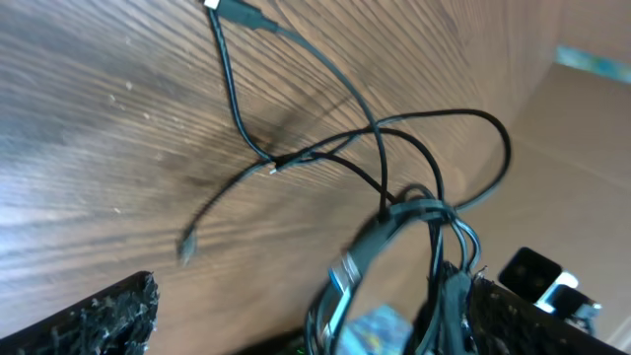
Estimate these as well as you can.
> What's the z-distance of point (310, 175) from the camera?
32.4cm
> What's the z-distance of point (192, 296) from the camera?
29.4cm
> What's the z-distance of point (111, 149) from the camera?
17.7cm
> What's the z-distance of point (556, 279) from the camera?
25.9cm
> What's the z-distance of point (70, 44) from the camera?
14.1cm
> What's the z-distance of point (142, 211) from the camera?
21.1cm
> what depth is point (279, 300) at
42.4cm
